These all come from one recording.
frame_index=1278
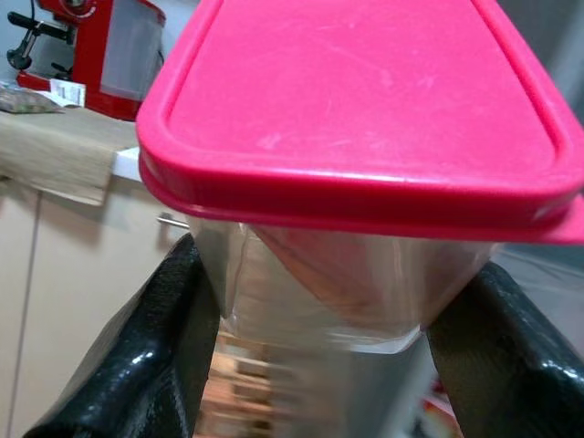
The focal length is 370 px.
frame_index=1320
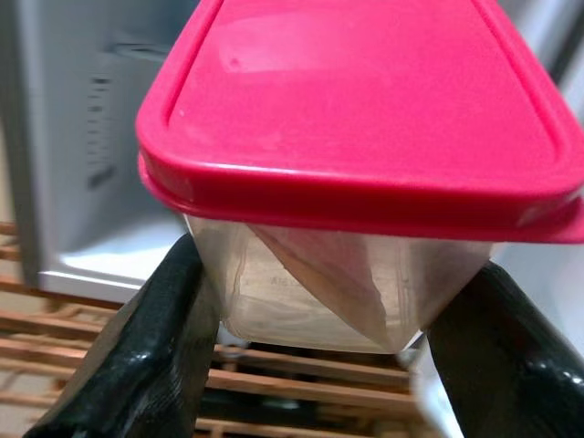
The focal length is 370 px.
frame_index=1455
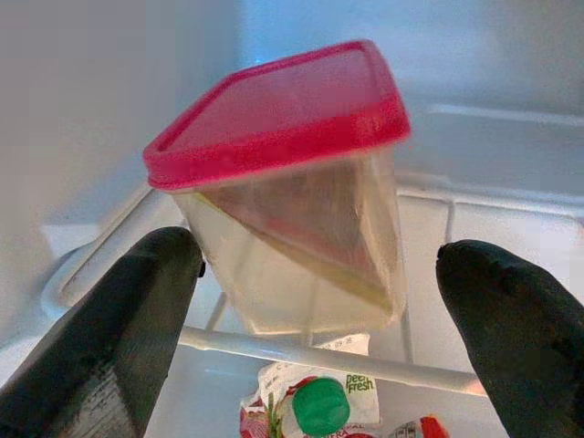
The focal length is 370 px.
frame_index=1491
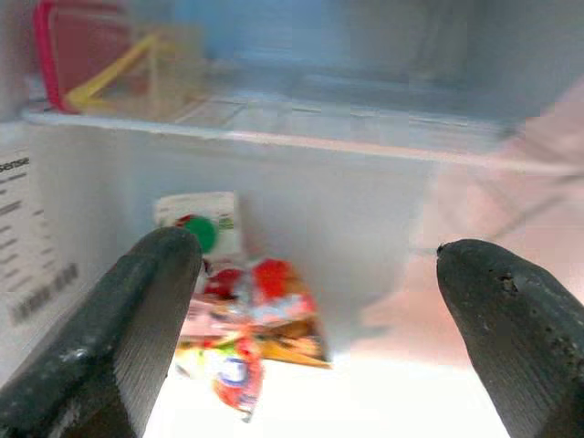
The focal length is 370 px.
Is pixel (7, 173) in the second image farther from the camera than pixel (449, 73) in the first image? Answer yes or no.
yes
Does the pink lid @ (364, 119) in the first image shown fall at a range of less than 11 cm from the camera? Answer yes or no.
yes
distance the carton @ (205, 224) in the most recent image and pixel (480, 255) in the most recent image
23.8 cm
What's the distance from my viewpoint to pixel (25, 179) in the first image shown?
55.0 cm
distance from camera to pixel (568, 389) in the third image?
6.1 cm
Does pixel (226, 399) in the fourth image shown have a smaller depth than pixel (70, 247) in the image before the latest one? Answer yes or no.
no
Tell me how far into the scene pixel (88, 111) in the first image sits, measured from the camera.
82.6 cm
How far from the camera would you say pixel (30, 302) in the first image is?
63.1 cm
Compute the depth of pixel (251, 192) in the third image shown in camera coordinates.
8.6 cm
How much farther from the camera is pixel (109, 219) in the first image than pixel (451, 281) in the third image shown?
50.4 cm
